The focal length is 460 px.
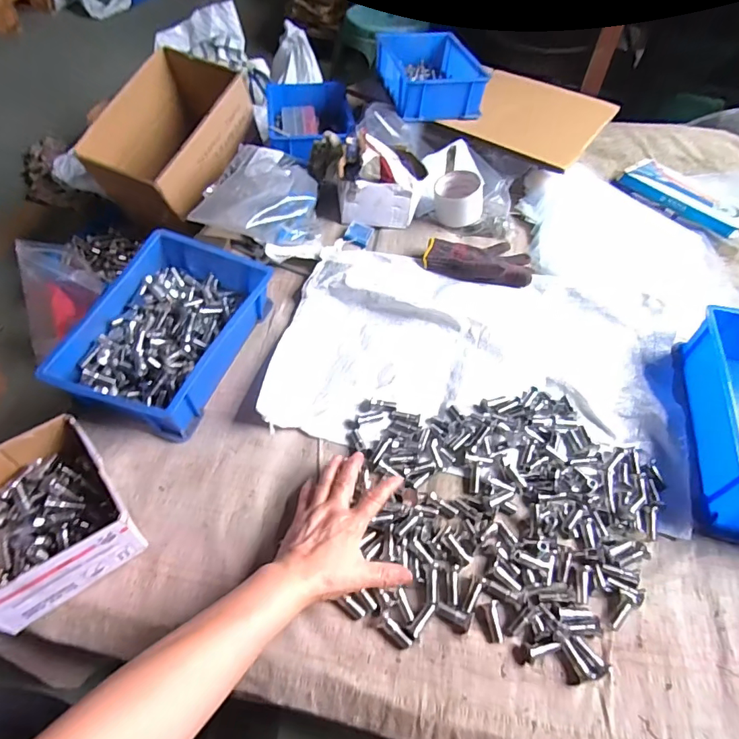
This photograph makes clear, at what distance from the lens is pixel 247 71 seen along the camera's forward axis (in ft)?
4.01

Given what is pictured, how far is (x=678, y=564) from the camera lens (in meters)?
0.49

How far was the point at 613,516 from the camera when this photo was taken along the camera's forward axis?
1.677ft

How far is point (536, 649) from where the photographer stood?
16.87 inches

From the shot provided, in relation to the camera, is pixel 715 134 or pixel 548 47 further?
pixel 548 47

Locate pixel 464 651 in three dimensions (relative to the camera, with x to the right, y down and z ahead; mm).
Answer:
(89, 264, 430)

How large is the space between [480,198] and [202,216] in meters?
0.49

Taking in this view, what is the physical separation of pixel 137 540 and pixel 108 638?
0.09 metres

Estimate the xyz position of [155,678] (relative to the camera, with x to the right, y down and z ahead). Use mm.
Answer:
(-133, 193, 287)

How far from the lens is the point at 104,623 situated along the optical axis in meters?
0.43

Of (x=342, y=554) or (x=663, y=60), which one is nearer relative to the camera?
(x=342, y=554)

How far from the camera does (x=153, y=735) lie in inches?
10.84

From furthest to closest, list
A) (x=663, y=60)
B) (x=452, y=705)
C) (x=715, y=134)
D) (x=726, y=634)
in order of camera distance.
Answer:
1. (x=663, y=60)
2. (x=715, y=134)
3. (x=726, y=634)
4. (x=452, y=705)

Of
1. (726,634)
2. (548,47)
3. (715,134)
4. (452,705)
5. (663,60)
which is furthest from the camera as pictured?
(663,60)

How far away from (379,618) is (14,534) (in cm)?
36.1

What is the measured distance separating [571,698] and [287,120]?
1138 mm

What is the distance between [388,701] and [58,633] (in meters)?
0.31

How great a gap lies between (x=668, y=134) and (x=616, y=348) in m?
0.77

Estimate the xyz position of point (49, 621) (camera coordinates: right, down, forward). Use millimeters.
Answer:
(-302, 238, 434)

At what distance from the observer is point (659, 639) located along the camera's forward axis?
0.45m

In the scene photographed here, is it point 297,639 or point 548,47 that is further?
point 548,47

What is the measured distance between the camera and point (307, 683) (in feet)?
1.36

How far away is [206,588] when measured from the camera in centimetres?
45.8
